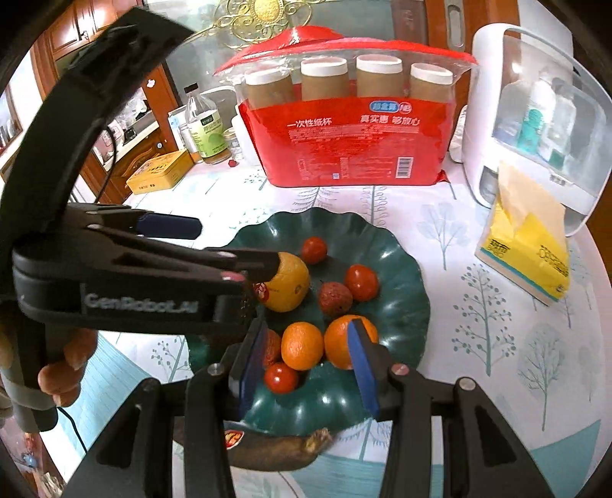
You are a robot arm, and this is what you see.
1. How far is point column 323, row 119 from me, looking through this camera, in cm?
The depth is 24.0 cm.
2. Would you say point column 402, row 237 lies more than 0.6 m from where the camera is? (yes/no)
No
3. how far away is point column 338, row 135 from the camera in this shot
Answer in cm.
Approximately 25.8 cm.
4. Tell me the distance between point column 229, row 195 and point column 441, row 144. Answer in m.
The distance is about 0.343 m.
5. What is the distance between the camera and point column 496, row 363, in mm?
It's roughly 158 mm from the lens.
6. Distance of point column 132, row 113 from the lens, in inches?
38.2 in.
